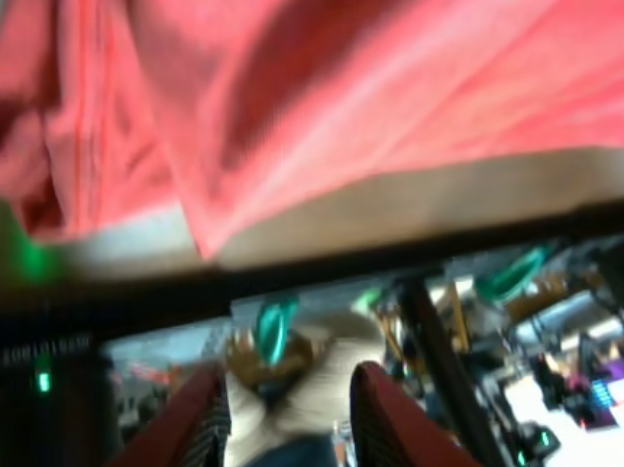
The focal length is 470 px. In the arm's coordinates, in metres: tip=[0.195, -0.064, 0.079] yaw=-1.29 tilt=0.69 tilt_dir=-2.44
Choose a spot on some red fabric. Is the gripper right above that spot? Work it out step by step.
Red fabric: at (217, 83)
Going straight down, the gripper lands at: (187, 71)
Error right in the picture: about 0.006 m
Error up in the picture: about 0.012 m (measured in the arm's xy plane; from this camera angle, the point appears below the landing spot)
Picture right, in the arm's axes = (cos(yaw), sin(yaw)) = (cos(-1.29), sin(-1.29)) = (0.277, -0.961)
Picture up, in the arm's axes = (-sin(yaw), cos(yaw)) = (0.961, 0.277)
Move = error right * picture right + error up * picture up = 0.006 * (0.277, -0.961) + 0.012 * (0.961, 0.277) = (0.013, -0.002) m
Goal = tip + move = (0.195, -0.064) + (0.013, -0.002) = (0.208, -0.066) m
Distance to move = sqrt(0.013^2 + (-0.002)^2) = 0.013 m
Lined up (within 0.02 m)? 0.013 < 0.02, so yes
